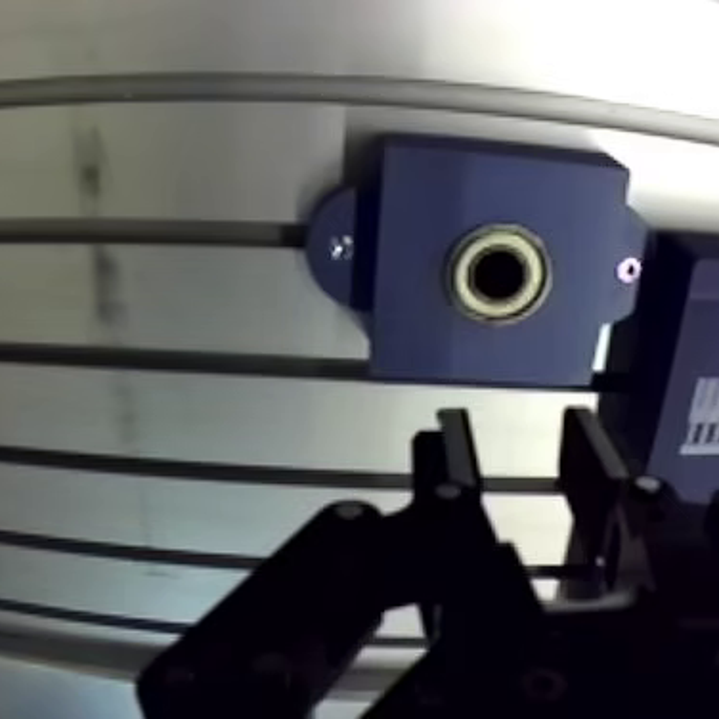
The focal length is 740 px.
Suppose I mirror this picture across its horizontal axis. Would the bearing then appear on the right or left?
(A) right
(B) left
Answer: (A)
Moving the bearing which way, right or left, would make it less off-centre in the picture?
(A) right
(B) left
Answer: (B)
